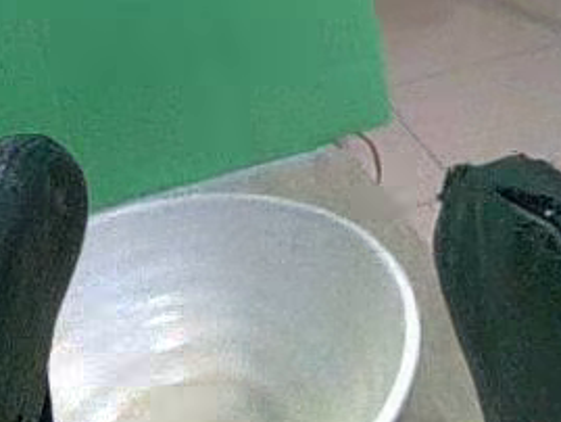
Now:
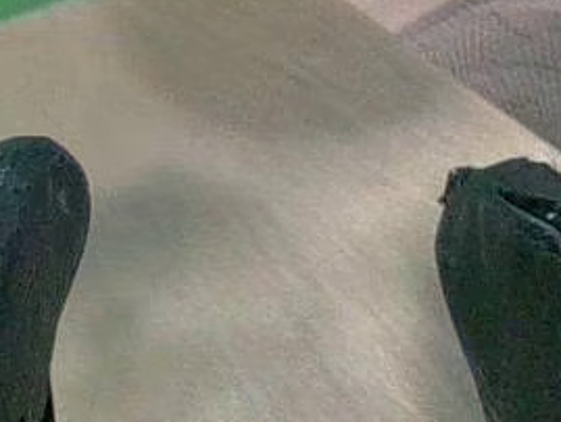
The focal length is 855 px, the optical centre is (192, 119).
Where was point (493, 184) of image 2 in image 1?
on the gripper
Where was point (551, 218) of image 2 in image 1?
on the gripper
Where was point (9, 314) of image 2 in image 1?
on the gripper
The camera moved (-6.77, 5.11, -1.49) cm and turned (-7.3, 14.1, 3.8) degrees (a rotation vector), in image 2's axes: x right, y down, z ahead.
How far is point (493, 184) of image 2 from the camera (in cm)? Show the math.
Same point in image 1: it moves with the camera, so can't triangulate
Depth ~ 8.9 cm
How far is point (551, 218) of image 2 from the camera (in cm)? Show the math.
Same point in image 1: it moves with the camera, so can't triangulate
Depth ~ 7.9 cm
